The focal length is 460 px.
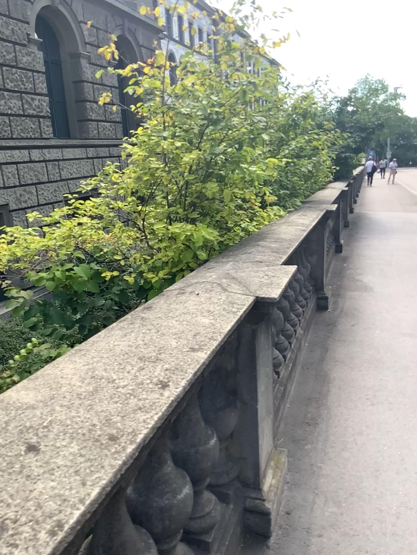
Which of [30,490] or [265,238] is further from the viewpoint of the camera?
[265,238]

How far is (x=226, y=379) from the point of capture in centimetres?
173

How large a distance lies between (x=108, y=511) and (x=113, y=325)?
0.46 meters

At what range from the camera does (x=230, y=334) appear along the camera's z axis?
68.7 inches

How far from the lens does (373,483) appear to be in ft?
7.09

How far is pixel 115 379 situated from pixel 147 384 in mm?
69

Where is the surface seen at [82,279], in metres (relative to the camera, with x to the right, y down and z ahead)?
(-0.76, 0.05, 2.78)

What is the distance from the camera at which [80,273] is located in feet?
9.13

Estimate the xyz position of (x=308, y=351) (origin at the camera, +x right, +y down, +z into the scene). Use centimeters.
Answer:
(82, 65, 372)

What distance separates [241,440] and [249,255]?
0.84 metres

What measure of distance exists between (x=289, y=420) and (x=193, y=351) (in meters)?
1.85

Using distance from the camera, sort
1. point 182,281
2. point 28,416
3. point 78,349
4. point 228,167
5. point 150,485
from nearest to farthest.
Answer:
point 28,416 < point 78,349 < point 150,485 < point 182,281 < point 228,167

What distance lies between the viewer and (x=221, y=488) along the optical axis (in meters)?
1.72

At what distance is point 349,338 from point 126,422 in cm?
346

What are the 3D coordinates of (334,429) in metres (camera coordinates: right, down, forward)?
(0.72, 0.90, 2.61)

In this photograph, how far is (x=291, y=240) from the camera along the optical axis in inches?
103

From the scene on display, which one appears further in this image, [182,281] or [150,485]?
[182,281]

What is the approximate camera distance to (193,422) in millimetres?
1491

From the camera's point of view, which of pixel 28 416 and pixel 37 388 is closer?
pixel 28 416

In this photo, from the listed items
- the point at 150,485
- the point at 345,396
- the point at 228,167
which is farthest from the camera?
the point at 345,396

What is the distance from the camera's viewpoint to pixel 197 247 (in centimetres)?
250

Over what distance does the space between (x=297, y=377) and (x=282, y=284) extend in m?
1.69

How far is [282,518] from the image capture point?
6.46 feet
